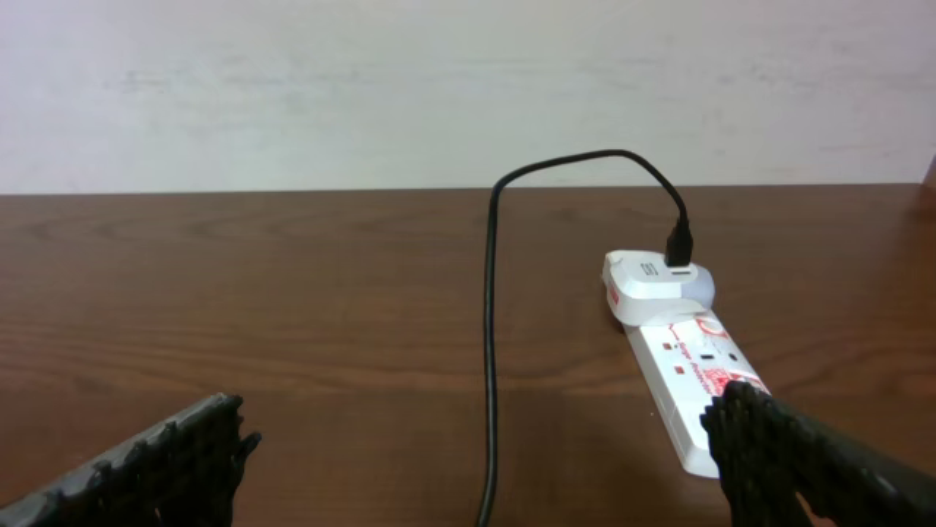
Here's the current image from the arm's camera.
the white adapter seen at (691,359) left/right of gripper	right
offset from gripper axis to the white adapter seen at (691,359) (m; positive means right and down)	0.147, 0.114
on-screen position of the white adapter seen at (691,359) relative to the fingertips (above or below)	above
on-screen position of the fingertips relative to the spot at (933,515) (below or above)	above
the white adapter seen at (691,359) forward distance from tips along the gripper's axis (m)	0.182
